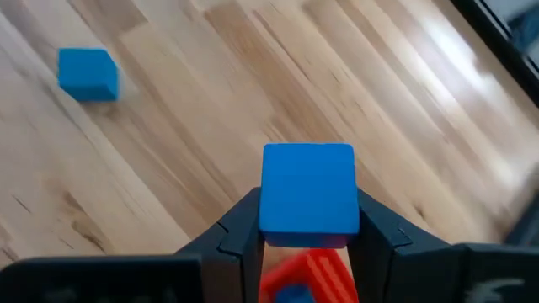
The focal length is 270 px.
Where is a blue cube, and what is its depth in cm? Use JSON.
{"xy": [307, 182], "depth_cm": 8.4}
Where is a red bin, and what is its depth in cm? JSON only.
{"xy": [305, 271], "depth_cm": 21.8}
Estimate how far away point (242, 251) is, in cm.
6.2
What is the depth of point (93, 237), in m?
0.20
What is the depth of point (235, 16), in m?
0.27
